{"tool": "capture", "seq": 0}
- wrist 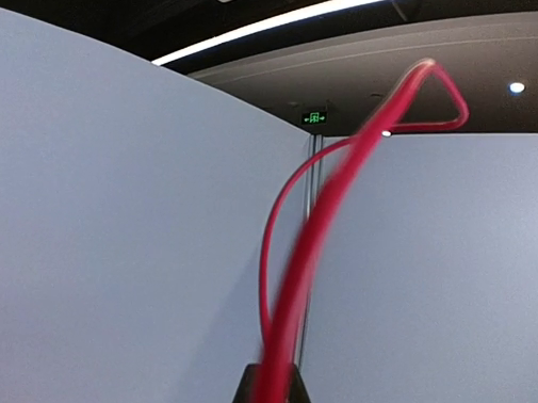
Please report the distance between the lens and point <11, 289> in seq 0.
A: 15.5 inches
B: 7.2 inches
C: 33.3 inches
A
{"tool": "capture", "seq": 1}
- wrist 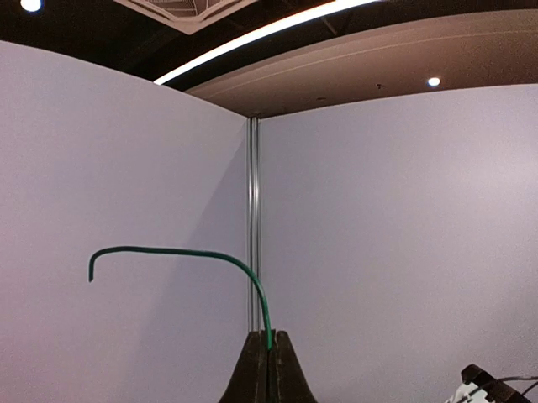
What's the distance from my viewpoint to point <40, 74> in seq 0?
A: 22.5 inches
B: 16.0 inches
B
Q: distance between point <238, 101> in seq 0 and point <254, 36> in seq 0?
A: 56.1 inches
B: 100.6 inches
B
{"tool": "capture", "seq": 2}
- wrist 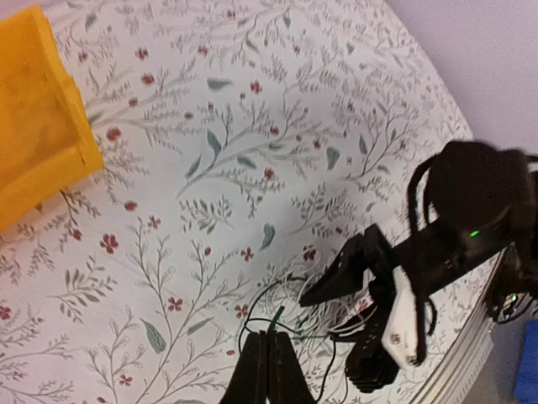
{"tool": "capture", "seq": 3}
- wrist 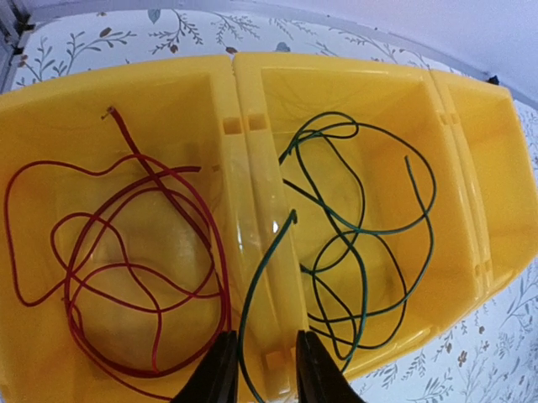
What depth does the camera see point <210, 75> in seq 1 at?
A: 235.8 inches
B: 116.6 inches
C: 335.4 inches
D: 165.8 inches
B
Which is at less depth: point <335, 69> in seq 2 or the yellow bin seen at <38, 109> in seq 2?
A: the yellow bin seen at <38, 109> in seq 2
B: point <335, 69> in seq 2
A
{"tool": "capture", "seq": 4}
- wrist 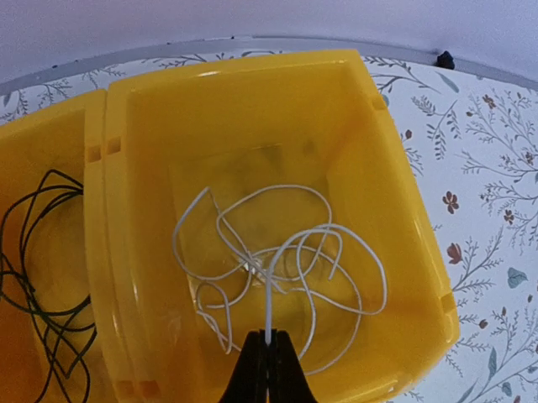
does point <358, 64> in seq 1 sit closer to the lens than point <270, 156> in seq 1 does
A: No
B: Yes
A
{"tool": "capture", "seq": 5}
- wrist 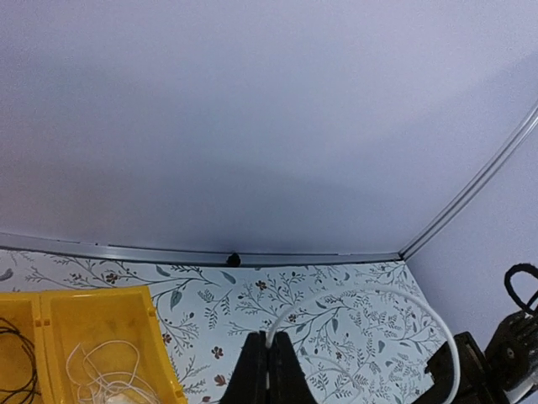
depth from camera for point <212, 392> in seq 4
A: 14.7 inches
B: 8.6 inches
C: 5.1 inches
C
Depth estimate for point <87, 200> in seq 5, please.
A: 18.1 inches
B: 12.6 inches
B
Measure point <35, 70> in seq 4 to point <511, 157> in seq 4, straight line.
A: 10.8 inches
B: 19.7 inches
B
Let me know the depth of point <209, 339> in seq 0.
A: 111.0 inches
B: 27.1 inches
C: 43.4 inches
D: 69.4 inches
B
